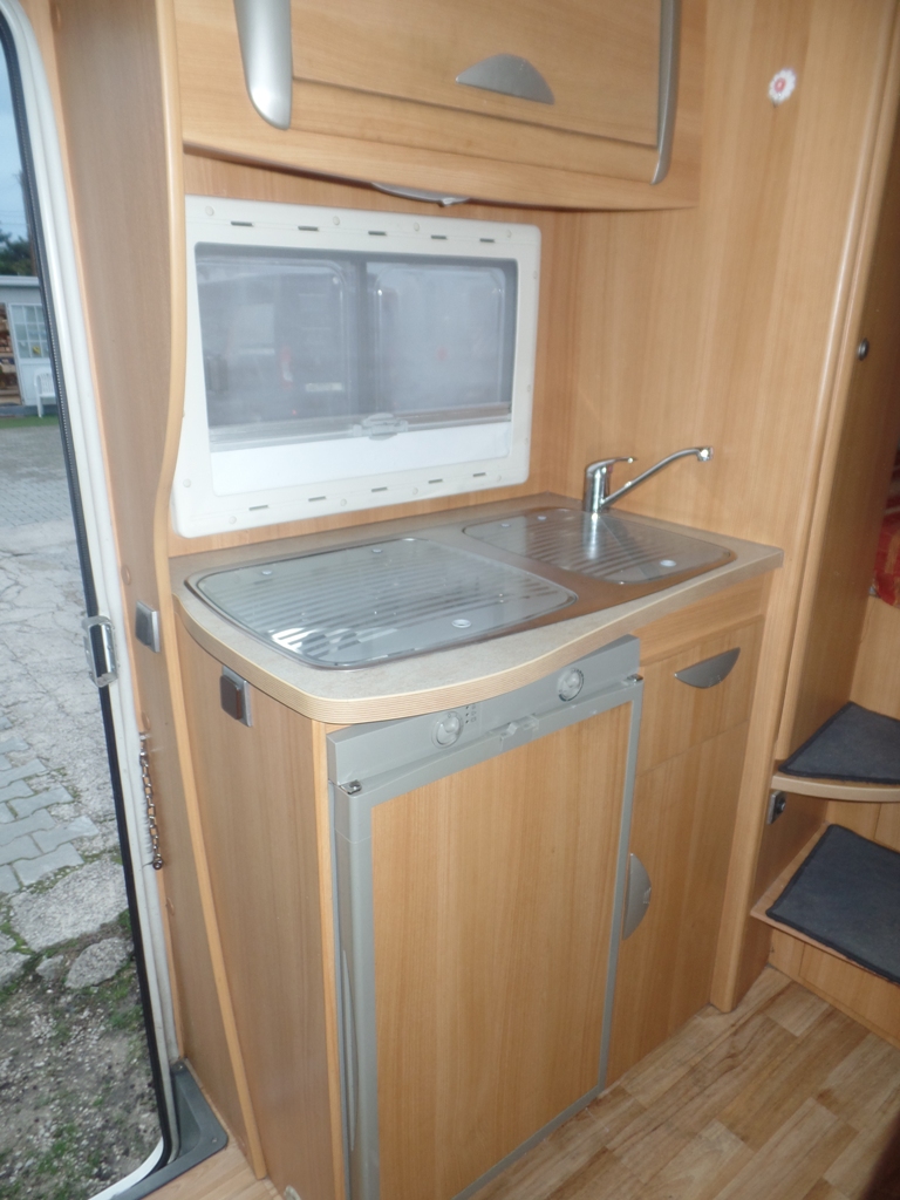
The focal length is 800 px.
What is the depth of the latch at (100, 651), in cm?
116.1
